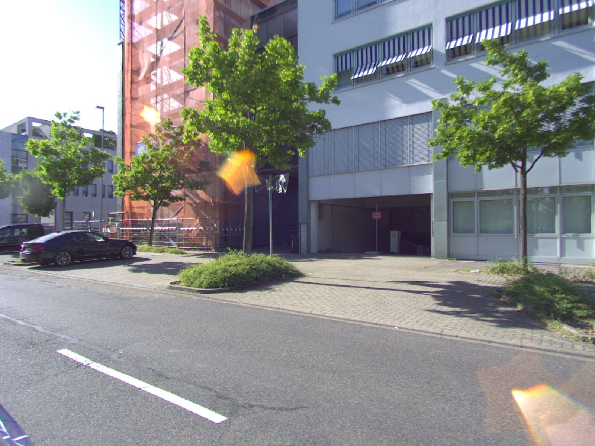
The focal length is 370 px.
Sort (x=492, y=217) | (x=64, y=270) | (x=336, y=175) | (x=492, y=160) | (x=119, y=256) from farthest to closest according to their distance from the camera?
1. (x=336, y=175)
2. (x=119, y=256)
3. (x=492, y=217)
4. (x=64, y=270)
5. (x=492, y=160)

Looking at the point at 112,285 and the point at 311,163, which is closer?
the point at 112,285

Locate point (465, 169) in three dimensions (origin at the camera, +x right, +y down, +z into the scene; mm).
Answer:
(6876, -2144, 15529)

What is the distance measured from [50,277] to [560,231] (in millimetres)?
18113

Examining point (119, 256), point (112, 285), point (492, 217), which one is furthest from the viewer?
point (119, 256)

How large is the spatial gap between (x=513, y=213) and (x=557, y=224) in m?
1.44

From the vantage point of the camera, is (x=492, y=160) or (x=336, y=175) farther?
(x=336, y=175)

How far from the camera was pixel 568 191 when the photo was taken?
14.0 m

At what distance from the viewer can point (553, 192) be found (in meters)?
14.3

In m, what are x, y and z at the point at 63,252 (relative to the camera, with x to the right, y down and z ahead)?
(-9.50, 1.15, 14.67)

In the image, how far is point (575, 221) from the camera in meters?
13.9

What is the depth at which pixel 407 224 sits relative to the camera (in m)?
29.5

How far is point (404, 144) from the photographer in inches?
664

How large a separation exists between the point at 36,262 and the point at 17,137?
5901cm

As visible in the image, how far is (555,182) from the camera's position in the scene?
13.8 meters

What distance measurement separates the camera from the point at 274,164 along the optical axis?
11931 mm

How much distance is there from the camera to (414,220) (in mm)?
29259

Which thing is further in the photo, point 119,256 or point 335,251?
point 335,251

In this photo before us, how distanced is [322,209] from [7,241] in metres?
19.6

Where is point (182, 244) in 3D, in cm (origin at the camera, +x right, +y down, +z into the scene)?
(-803, 144, 2563)

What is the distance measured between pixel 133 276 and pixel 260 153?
583cm

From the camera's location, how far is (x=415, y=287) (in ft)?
30.7

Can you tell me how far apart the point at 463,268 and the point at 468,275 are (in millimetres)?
2303
